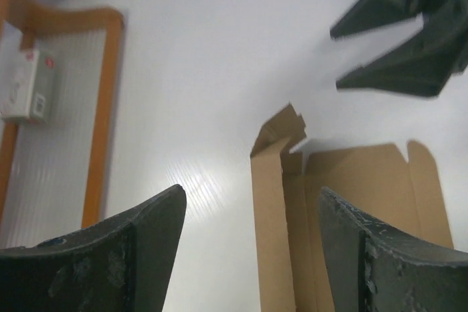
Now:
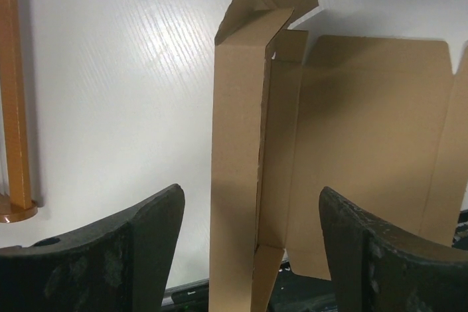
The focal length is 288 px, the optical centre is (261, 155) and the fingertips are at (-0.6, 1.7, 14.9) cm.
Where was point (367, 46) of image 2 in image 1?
[345, 155]
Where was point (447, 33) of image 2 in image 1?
[392, 138]
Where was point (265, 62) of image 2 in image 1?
[280, 163]
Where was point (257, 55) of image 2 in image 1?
[276, 159]
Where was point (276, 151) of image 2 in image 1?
[297, 242]
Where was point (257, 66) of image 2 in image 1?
[277, 165]
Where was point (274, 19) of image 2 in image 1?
[281, 143]
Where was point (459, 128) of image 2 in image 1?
[427, 198]
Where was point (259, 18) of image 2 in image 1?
[273, 144]
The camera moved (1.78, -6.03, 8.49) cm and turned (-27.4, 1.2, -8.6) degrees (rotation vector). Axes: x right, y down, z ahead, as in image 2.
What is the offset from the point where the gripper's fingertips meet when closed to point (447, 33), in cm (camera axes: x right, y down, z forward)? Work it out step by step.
Match in image 1: (392, 138)
Lens distortion: small
Corrected for the turn = (392, 138) rotated by (27.4, -1.2, 8.6) degrees = (415, 9)
Disparity in x = 415 - 447 = -32 px
Pixels from centre = 415 - 261 = 154 px
Depth = (focal length * move right - pixels from centre * move ahead) / disparity = (288 * 1.78 - 154 * 8.49) / (-32) = (512.64 - 1307.46) / (-32) = -794.82 / (-32) = 24.8 cm
Right of the camera ~ 16.2 cm
Down from the camera ~ -10.7 cm
Offset = (right, down, depth) - fingertips = (16.2, -10.7, 24.8) - (-0.6, 1.7, 14.9) = (16.8, -12.4, 9.9) cm
Between the fingers? no
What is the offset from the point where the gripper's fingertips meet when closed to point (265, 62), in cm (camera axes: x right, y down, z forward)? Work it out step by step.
Match in image 1: (280, 163)
Lens distortion: small
Corrected for the turn = (280, 163) rotated by (27.4, -1.2, 8.6) degrees = (285, 19)
Disparity in y = 19 - 62 = -43 px
Pixels from centre = 19 - 155 = -136 px
Depth = (focal length * move down - pixels from centre * move ahead) / disparity = (288 * (-6.03) - (-136) * 8.49) / (-43) = (-1736.64 - (-1154.64)) / (-43) = -582 / (-43) = 13.5 cm
Right of the camera = (x - centre x) * depth / focal length = (265 - 261) * 13.5 / 288 = 0.2 cm
Down from the camera = (y - centre y) * depth / focal length = (62 - 155) * 13.5 / 288 = -4.4 cm
Offset = (right, down, depth) - fingertips = (0.2, -4.4, 13.5) - (-0.6, 1.7, 14.9) = (0.8, -6.1, -1.4) cm
Between the fingers? no
